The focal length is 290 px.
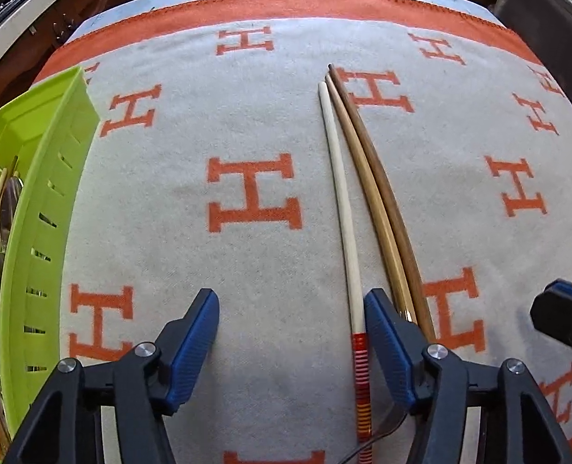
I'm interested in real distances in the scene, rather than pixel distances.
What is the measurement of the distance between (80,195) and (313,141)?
152mm

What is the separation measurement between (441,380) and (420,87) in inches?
7.62

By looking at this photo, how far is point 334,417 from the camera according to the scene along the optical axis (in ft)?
0.35

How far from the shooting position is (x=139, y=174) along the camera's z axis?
15.2 cm

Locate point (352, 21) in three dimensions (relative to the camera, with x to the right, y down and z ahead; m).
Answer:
(0.062, -0.195, 0.208)

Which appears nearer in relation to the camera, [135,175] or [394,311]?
[394,311]

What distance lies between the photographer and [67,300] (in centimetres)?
12.5

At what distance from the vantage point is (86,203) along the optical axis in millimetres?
147

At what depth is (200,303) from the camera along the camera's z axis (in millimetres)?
107

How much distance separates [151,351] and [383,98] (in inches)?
7.46

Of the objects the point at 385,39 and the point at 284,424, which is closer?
the point at 284,424

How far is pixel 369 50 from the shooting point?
189mm

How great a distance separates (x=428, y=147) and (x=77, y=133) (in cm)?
22.7

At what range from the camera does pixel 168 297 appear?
12.7 cm

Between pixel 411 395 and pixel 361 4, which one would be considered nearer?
pixel 411 395

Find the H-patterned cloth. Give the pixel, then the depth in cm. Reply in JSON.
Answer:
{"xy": [252, 197], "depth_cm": 14.4}

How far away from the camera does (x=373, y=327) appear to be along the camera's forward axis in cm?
10.7

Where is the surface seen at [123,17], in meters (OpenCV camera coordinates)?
(-0.218, -0.281, 0.250)
